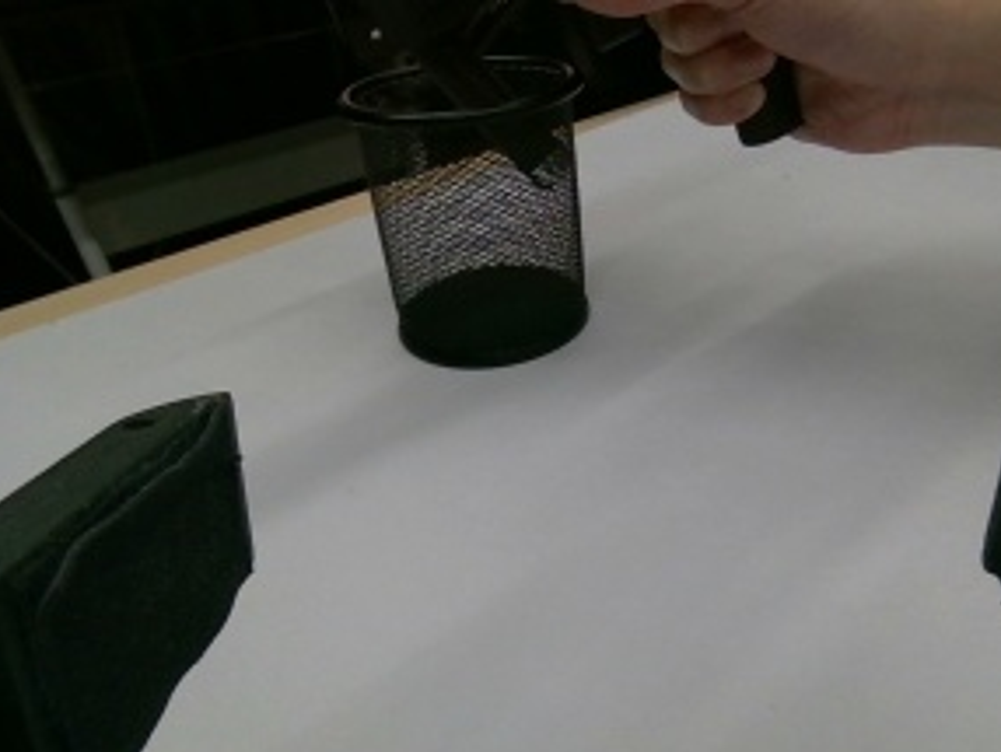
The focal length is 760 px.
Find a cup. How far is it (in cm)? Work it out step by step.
Location: (474, 169)
Edges: (462, 110), (495, 364)
Span in the image = sqrt((495 - 462)^2 + (364 - 110)^2) = 256 px
True span ≈ 9.5 cm
Depth = focal length * true span / span in the image = 760 * 9.5 / 256 = 28.2 cm
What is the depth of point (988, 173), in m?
0.447
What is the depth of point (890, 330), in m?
0.307
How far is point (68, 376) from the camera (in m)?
0.325
